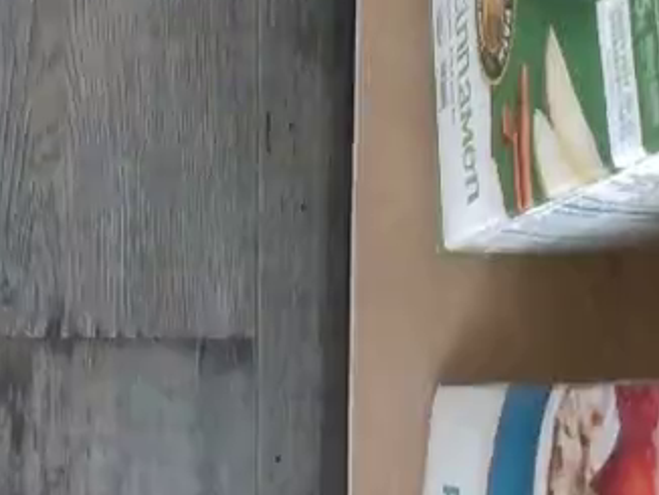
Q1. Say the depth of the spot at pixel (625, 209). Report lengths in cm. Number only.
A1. 30.9

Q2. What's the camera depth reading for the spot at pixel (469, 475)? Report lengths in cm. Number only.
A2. 34.7

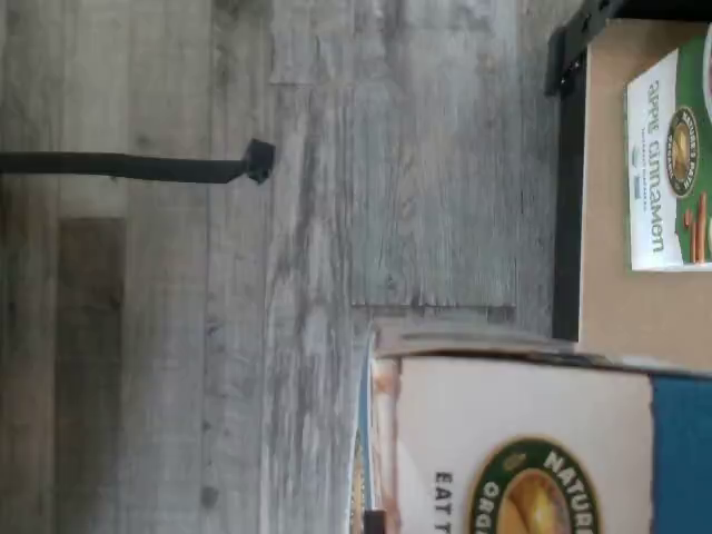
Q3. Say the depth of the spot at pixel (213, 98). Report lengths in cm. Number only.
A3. 54.7

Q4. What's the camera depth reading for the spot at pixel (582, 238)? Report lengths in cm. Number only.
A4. 45.8

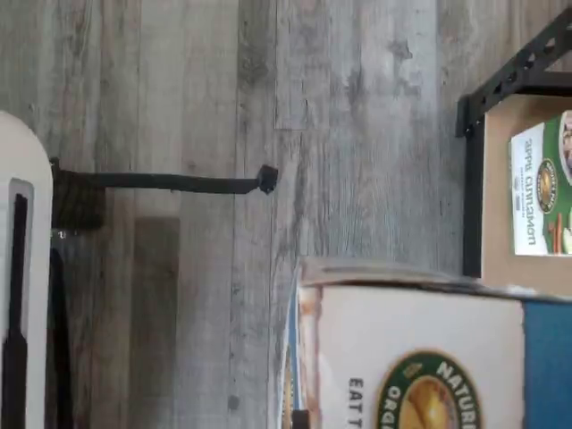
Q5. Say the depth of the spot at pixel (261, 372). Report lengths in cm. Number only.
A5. 64.5

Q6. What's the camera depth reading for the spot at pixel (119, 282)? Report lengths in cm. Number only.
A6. 65.9

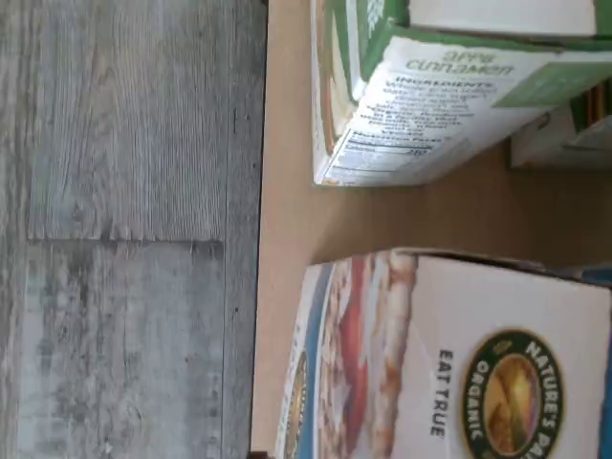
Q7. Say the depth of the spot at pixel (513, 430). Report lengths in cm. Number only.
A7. 11.4

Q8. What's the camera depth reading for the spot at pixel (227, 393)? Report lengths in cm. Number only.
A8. 38.7

